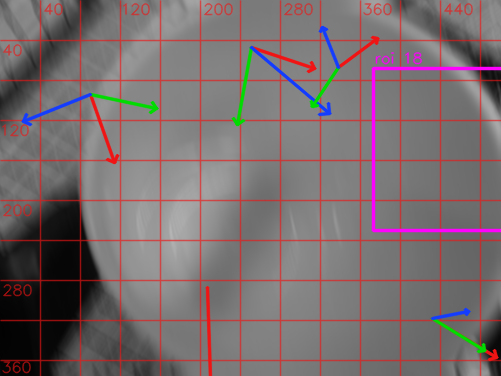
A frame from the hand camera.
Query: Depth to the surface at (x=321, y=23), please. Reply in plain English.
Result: 0.08 metres.
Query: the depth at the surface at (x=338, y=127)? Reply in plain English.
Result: 0.10 metres, roughly.
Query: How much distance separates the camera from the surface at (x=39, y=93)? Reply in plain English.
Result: I'd say 0.16 metres.
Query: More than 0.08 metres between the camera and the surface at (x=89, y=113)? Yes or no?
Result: yes
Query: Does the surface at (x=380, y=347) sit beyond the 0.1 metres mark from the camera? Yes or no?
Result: no
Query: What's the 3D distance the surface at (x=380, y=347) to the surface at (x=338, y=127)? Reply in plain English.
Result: I get 0.06 metres.
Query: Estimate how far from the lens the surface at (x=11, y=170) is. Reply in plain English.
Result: It's roughly 0.15 metres from the lens.
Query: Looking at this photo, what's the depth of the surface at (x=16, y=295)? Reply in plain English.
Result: About 0.06 metres.
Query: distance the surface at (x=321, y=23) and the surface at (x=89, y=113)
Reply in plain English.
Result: Estimated: 0.12 metres.
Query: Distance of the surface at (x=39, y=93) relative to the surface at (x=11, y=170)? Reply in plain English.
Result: Approximately 0.04 metres.
